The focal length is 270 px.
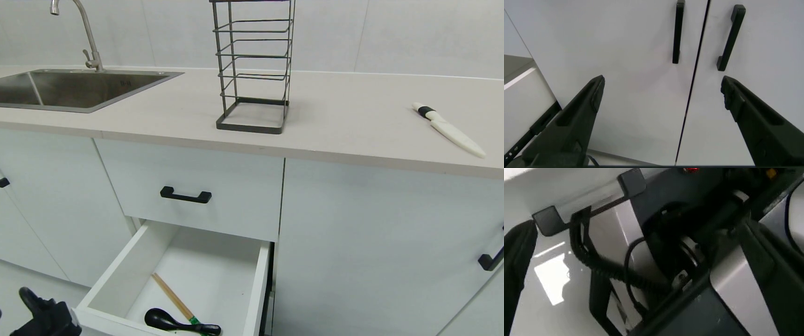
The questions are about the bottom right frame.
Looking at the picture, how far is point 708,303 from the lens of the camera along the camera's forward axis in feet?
0.76

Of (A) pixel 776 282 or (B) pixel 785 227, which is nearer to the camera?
(A) pixel 776 282

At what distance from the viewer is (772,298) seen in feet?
0.36

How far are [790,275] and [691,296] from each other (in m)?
0.13

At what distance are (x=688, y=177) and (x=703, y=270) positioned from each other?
0.26m

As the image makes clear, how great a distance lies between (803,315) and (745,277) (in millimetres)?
145

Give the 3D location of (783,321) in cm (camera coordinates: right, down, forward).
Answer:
(4.7, 2.6, 10.5)

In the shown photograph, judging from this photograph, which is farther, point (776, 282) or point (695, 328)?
point (695, 328)

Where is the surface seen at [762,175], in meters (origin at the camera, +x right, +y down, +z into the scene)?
(0.195, -0.140, 0.511)

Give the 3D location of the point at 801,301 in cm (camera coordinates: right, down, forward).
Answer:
(4.7, 1.6, 9.4)

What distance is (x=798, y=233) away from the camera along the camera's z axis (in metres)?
0.27

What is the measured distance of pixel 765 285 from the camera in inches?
4.53

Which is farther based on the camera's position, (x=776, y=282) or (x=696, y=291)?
(x=696, y=291)

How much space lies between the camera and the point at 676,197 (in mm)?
453

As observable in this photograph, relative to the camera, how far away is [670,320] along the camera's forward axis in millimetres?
225

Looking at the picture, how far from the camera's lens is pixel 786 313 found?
0.10 metres

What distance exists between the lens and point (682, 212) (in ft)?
1.50

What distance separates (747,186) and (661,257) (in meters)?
0.21

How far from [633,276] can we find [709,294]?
0.671 feet

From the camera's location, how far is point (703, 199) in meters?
0.47

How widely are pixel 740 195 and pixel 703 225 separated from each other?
0.09 meters
